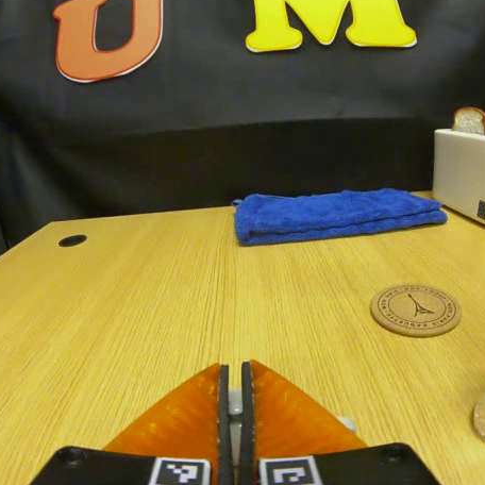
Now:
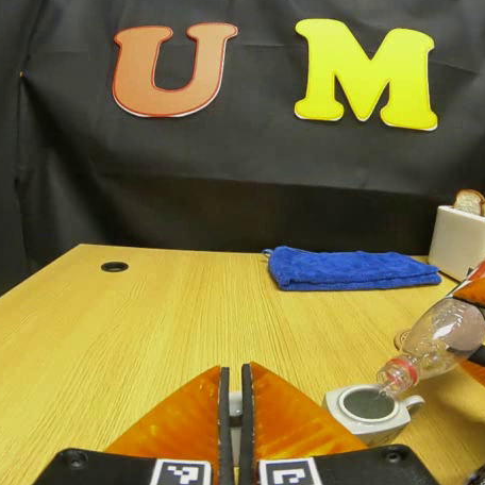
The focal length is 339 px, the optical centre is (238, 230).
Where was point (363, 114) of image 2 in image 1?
[325, 37]
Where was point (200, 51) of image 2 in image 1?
[137, 6]
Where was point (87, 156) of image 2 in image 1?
[45, 133]
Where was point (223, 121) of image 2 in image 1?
[171, 70]
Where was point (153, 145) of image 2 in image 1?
[104, 108]
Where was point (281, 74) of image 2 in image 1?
[226, 12]
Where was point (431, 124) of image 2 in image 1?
[409, 40]
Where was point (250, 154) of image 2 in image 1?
[205, 99]
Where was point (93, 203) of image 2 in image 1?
[60, 179]
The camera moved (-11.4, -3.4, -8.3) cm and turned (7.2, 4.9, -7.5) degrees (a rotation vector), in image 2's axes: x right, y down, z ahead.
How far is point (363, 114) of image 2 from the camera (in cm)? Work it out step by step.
In image 1: (325, 37)
Lens distortion: too large to triangulate
Depth: about 70.5 cm
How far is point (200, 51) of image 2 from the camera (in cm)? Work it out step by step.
In image 1: (137, 6)
Lens distortion: too large to triangulate
Depth: about 71.7 cm
